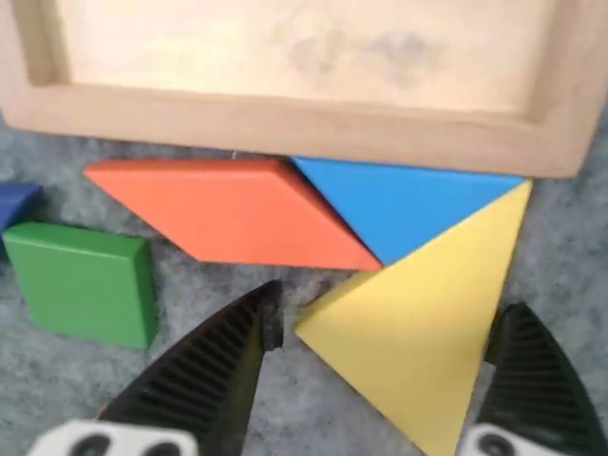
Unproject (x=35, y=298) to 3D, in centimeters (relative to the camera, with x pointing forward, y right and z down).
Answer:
(12.2, -7.9, 2.0)

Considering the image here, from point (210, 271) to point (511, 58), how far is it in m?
0.089

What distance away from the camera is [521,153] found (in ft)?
0.282

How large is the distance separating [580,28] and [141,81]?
8.8 cm

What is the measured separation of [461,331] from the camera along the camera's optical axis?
0.359ft

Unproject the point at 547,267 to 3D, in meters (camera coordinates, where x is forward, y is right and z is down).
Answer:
(0.105, 0.057, 0.010)

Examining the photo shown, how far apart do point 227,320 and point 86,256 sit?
0.041 metres

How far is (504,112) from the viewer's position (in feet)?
0.287

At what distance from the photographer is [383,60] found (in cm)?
8.7

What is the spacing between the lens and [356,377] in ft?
0.396

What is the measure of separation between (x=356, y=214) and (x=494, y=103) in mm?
36

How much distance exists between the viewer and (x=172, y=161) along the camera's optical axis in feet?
0.341

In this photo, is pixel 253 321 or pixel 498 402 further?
pixel 253 321

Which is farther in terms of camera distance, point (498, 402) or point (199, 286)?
point (199, 286)

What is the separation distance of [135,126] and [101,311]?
57 millimetres

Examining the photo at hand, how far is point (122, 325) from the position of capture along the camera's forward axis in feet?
0.405

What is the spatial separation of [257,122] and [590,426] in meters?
0.087

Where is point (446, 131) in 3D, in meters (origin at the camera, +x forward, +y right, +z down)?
(0.089, 0.028, -0.020)

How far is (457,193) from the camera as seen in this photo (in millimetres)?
91

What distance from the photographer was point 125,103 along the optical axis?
94mm

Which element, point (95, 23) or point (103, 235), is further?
point (103, 235)
